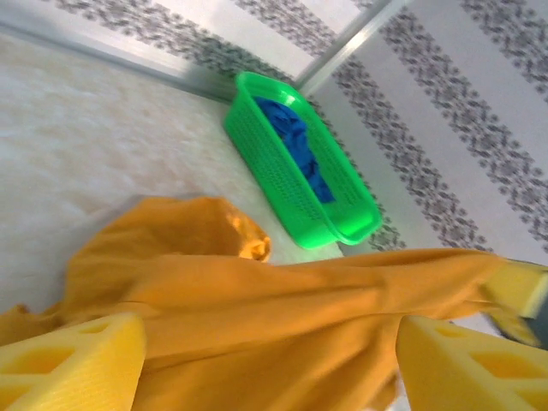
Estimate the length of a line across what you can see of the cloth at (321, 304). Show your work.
Actual size ≈ 34.4 cm
Endpoints: (56, 304), (491, 304)
Size in the image = 491 − 56 = 435 px
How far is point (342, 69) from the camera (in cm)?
79.0
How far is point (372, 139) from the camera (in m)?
0.75
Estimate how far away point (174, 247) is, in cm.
39.1
